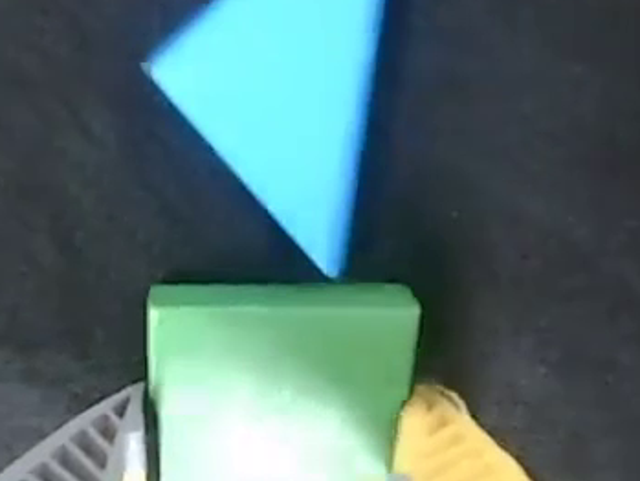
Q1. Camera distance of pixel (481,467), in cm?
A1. 10.8 centimetres

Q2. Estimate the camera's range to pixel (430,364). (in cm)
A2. 12.9 centimetres

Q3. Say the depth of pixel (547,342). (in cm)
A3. 12.8 centimetres

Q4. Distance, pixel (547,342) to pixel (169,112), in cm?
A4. 6.5 centimetres

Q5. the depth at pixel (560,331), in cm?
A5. 12.7 centimetres

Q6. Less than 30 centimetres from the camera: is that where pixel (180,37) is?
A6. yes

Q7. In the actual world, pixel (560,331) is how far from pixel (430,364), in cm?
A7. 2.0 centimetres

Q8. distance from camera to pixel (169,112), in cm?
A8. 11.5 centimetres

